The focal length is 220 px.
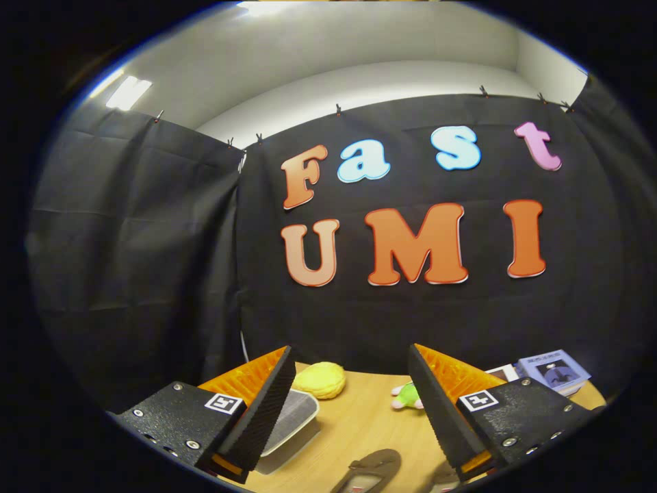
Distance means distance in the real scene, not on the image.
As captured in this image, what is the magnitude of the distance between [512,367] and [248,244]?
4.323 feet

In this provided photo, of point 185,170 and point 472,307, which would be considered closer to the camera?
point 472,307

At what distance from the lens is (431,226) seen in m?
0.722

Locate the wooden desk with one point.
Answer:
(360, 424)

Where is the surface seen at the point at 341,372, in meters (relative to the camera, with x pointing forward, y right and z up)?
(0.587, 0.030, -0.440)

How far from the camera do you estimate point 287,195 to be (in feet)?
3.608

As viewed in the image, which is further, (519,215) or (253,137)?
(253,137)

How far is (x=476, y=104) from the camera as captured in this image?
64.5cm

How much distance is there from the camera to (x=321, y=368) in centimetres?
58.6

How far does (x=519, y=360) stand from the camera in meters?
0.371

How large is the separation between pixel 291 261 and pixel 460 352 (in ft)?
2.723

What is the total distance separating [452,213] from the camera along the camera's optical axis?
687mm

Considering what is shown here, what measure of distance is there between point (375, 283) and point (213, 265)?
80.2cm

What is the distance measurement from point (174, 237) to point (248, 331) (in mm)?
658

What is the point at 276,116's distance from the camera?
5.307 feet

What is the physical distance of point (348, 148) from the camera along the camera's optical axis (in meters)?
0.945

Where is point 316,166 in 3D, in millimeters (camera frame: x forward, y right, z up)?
(1036, -66, 451)

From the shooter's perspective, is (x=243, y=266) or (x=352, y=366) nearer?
(x=352, y=366)
